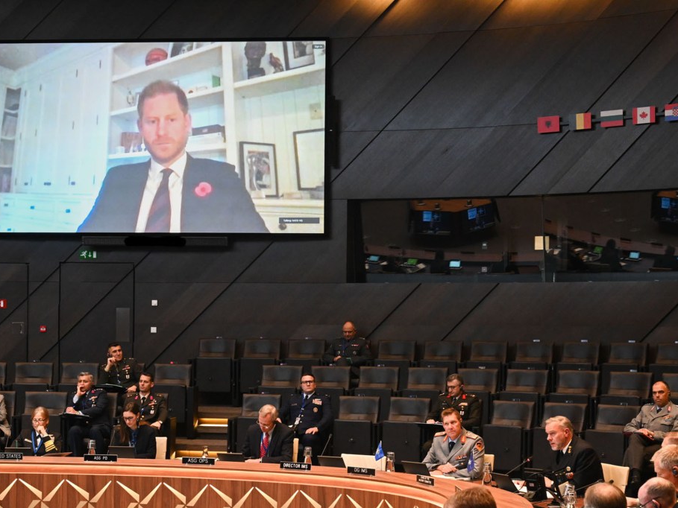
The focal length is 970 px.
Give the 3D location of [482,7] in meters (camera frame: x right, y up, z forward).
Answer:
(1.77, 3.04, 11.86)

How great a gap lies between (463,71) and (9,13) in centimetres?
603

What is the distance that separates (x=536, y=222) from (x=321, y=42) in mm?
3507

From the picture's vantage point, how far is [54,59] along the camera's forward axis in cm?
1236

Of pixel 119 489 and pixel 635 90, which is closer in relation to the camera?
pixel 119 489

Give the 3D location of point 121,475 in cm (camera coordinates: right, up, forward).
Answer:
(-141, -144, 627)

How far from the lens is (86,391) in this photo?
9436mm

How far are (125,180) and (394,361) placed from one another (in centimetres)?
421

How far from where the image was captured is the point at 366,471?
5874 millimetres

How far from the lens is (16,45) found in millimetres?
12412

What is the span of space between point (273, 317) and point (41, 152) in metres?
3.61

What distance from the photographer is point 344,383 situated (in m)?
10.1

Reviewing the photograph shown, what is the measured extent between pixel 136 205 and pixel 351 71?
126 inches

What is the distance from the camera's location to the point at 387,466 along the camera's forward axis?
20.4 feet

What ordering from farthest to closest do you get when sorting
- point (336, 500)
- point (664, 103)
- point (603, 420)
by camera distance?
point (664, 103) → point (603, 420) → point (336, 500)

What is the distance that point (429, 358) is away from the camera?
36.1 feet

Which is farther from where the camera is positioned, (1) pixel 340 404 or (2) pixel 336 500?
(1) pixel 340 404

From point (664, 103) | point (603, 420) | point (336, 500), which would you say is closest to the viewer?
point (336, 500)

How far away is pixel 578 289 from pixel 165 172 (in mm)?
5264

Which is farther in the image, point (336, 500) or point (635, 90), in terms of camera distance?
point (635, 90)

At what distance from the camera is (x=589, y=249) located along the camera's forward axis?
37.7 feet

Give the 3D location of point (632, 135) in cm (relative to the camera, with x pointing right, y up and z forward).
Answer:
(338, 136, 1108)

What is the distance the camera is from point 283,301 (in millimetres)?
12218
